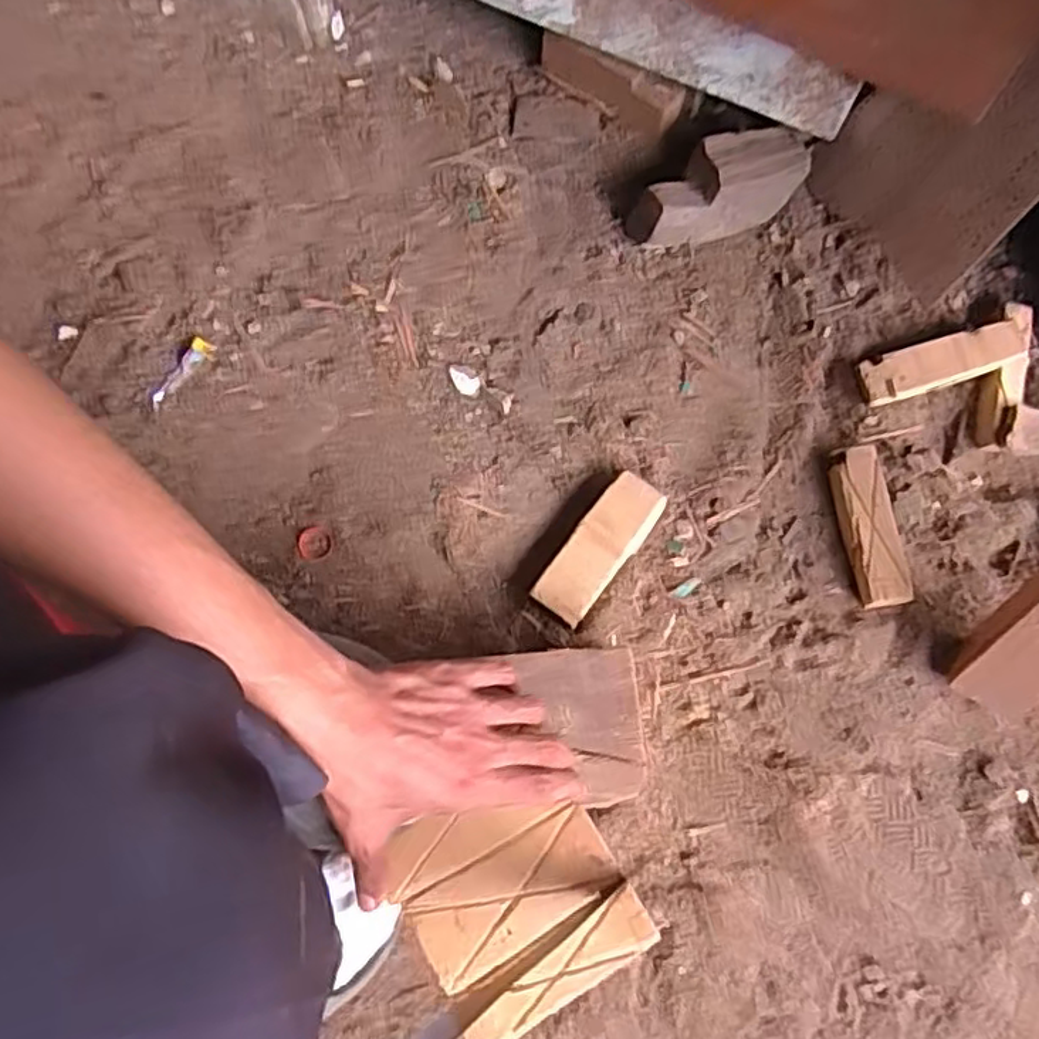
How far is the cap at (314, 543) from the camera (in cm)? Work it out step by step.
Edge pixels: (313, 525), (313, 561)
Real size ≈ 2.9 cm
Size in pixels = 561 − 525 = 36 px
Focal length ≈ 820 px
Distance = focal length × real size / size in pixels = 820 × 2.9 / 36 = 66.1 cm
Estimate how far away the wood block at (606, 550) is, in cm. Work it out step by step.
Edge pixels: (650, 484), (548, 612)
Real size ≈ 13.1 cm
Size in pixels = √((650 − 548)² + (612 − 484)²) = 164 px
Distance = focal length × real size / size in pixels = 820 × 13.1 / 164 = 65.5 cm
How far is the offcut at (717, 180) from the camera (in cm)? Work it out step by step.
Edge pixels: (652, 247), (788, 130)
Real size ≈ 15.6 cm
Size in pixels = √((788 − 652)² + (247 − 130)²) = 179 px
Distance = focal length × real size / size in pixels = 820 × 15.6 / 179 = 71.5 cm
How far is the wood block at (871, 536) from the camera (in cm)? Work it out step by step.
Edge pixels: (846, 448), (890, 607)
Real size ≈ 13.2 cm
Size in pixels = √((890 − 846)² + (607 − 448)²) = 165 px
Distance = focal length × real size / size in pixels = 820 × 13.2 / 165 = 65.6 cm
